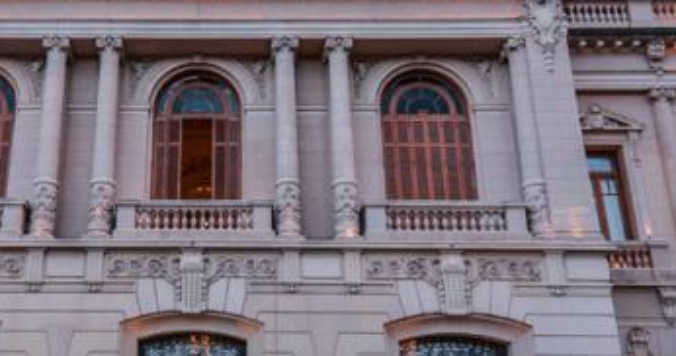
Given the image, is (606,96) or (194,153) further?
(606,96)

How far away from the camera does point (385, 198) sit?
59.1 feet

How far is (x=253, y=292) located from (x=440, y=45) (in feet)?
24.1

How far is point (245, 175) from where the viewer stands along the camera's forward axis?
17.7m

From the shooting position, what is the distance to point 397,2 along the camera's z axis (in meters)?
19.0

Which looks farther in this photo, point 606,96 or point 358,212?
point 606,96

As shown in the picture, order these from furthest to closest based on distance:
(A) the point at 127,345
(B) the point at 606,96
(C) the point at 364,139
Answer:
(B) the point at 606,96, (C) the point at 364,139, (A) the point at 127,345

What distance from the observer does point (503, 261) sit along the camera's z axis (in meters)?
17.0

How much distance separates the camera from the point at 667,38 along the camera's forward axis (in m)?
22.0

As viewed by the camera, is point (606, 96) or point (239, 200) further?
point (606, 96)

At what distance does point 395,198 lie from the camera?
60.2 ft

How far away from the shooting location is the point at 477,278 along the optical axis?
55.1 feet

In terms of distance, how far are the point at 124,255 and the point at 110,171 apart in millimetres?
1978

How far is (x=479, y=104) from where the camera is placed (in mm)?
19232

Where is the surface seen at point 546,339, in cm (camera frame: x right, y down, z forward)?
(391, 310, 1646)

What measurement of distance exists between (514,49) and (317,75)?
442cm

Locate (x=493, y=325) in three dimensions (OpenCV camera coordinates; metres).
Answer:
(3.00, 2.93, 16.82)

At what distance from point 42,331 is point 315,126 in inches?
291

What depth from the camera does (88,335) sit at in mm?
15264

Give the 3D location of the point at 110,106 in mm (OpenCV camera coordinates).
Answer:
(-5003, -1571, 17341)

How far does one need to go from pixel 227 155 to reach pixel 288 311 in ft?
13.6

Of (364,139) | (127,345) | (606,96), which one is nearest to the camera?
(127,345)

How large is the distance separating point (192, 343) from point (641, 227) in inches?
433
